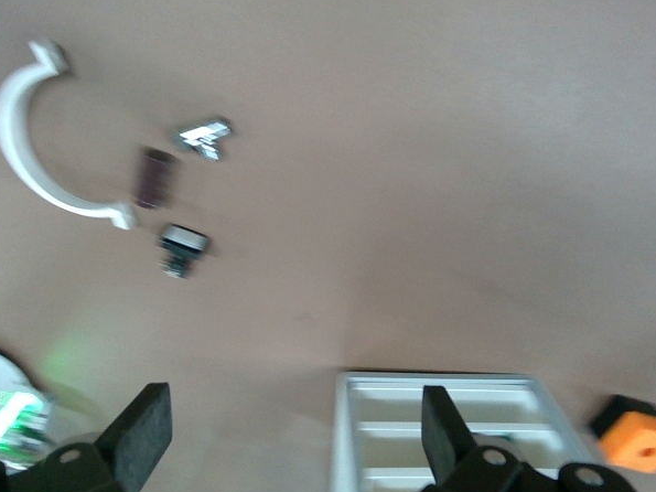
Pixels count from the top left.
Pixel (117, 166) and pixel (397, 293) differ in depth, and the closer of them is pixel (117, 166).
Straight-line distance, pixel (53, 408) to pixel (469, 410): 24.9 in.
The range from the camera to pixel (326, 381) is 24.7 in.
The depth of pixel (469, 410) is 23.8 in.
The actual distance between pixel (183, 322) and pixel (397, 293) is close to 11.4 in.
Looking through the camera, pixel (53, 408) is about 25.9 in away.
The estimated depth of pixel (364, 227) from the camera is 20.2 in.
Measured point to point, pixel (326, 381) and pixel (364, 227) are 9.9 in apart.
